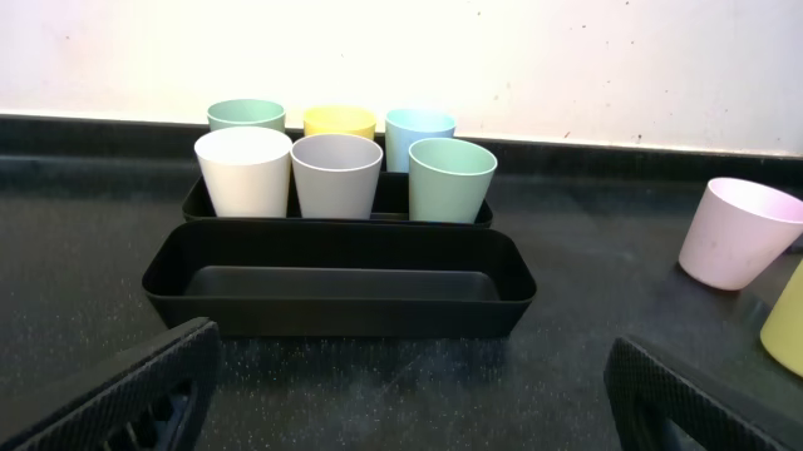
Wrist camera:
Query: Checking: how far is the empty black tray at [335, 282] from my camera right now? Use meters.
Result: 0.341 meters.
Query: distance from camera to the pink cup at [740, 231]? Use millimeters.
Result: I'd estimate 347 millimeters.
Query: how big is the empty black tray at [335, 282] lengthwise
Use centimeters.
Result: I'd say 27.7 centimeters.
